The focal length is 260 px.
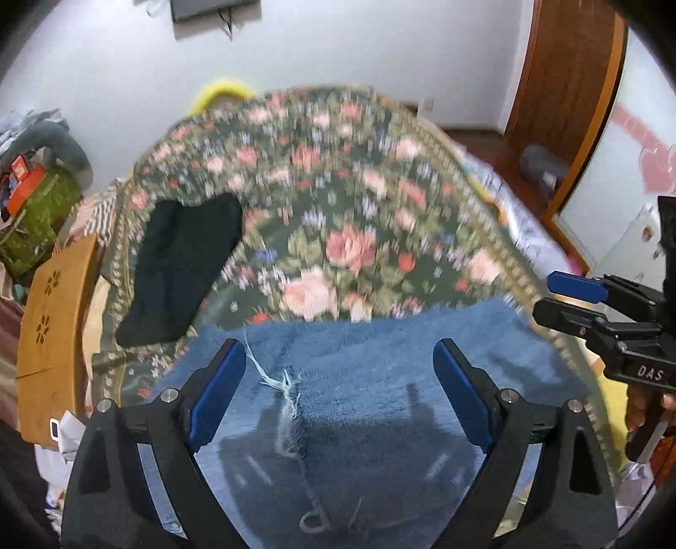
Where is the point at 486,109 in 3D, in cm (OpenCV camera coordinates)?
(123.9, -135.6, 157.8)

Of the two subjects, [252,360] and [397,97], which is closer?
[252,360]

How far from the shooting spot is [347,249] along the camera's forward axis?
29.2 cm

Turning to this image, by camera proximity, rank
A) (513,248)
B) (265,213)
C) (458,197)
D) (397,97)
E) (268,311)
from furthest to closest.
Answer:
1. (397,97)
2. (458,197)
3. (513,248)
4. (265,213)
5. (268,311)

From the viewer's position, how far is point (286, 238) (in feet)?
0.96

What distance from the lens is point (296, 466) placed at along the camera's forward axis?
0.447 ft

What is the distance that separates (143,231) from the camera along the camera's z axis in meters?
0.38

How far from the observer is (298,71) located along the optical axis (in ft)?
3.37

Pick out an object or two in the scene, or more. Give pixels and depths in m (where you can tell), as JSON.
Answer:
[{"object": "wooden board", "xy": [51, 338]}, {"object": "black folded garment", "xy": [182, 266], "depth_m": 0.351}, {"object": "floral bedspread", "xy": [321, 203], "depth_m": 0.320}, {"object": "green bag", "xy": [34, 224]}]

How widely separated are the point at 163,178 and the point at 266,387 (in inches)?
20.11

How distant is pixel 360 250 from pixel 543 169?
173.7cm

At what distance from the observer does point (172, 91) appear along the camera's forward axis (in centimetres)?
83.1

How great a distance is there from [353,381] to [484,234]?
0.33 meters

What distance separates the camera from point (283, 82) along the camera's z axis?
41.57 inches

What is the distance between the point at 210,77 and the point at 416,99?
1.26 metres

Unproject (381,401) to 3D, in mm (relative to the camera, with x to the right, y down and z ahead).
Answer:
(33, 97, 177)

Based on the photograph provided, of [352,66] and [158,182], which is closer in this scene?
[158,182]

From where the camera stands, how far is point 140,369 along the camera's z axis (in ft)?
0.85
